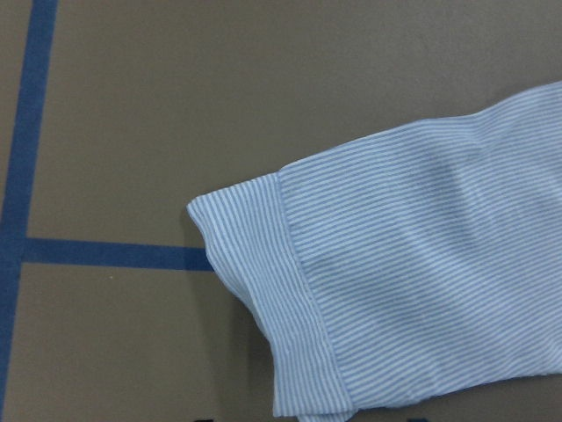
| camera depth of point (545, 268) (m) | 0.22 |
| depth reading for point (143, 374) (m) | 0.17 |
| point (237, 286) z distance from camera (m) | 0.17 |
| range to point (122, 28) (m) | 0.18 |
| point (454, 72) / point (213, 103) distance (m) | 0.13 |
